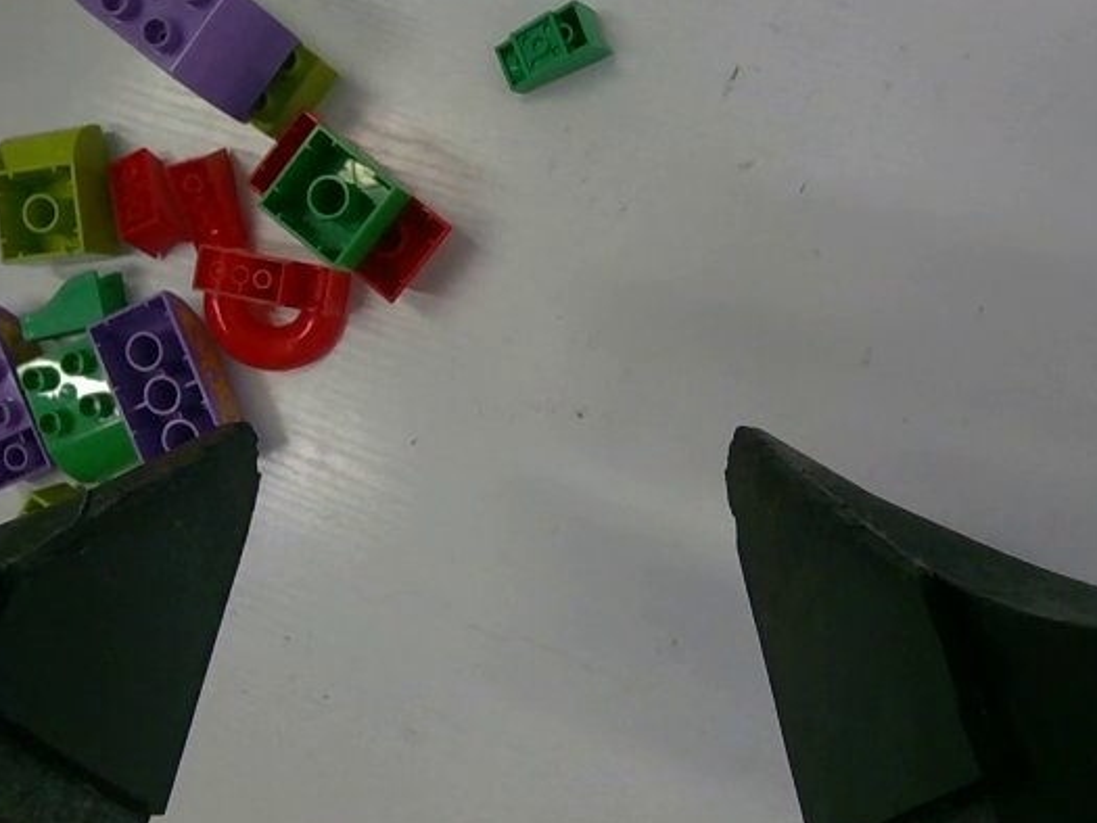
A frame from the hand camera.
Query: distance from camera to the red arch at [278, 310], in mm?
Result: 289 mm.
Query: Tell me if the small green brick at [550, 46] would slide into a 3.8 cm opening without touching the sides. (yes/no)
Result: Yes.
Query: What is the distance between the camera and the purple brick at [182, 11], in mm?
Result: 234 mm.
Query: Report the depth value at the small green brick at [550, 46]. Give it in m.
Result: 0.264 m.
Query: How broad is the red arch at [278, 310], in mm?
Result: 48 mm.
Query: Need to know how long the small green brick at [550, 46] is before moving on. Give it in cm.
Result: 3.5 cm.
